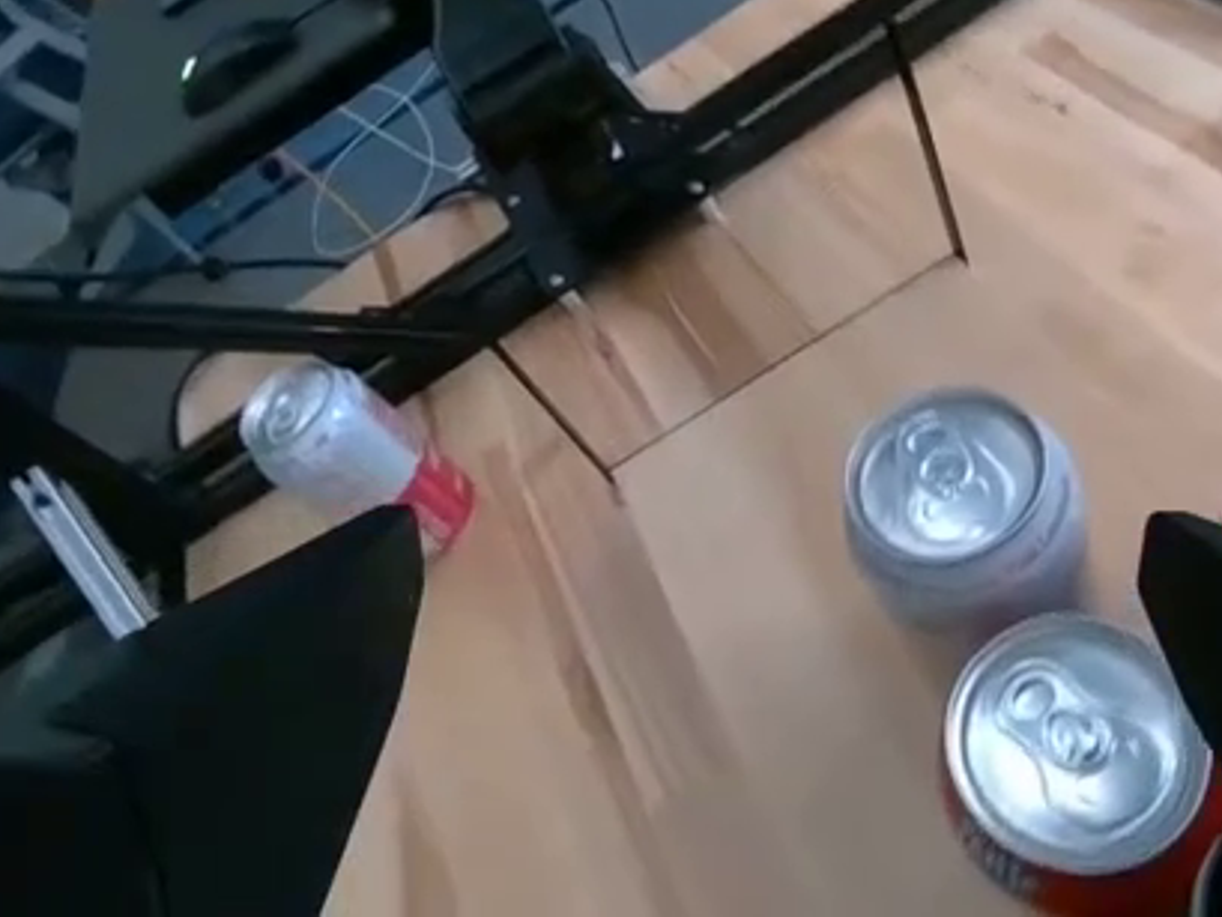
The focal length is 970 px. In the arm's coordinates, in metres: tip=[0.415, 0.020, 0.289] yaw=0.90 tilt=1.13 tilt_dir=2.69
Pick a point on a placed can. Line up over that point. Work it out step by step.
Placed can: pixel (966, 530)
Where the gripper would land: (1035, 853)
Offset right in the image ≈ -0.002 m
Offset up in the image ≈ 0.079 m
Image right, in the arm's axes = (cos(yaw), sin(yaw)) = (cos(0.90), sin(0.90)) = (0.622, 0.783)
Image up, in the arm's axes = (-sin(yaw), cos(yaw)) = (-0.783, 0.622)
Move = offset right × image right + offset up × image up = -0.002 × (0.622, 0.783) + 0.079 × (-0.783, 0.622) = (-0.063, 0.048) m
Target = tip + move = (0.415, 0.020) + (-0.063, 0.048) = (0.352, 0.068) m
Length of the move = √((-0.063)² + 0.048²) = 0.079 m
Lined up already (within 0.02 m)? 0.079 ≥ 0.02, so no
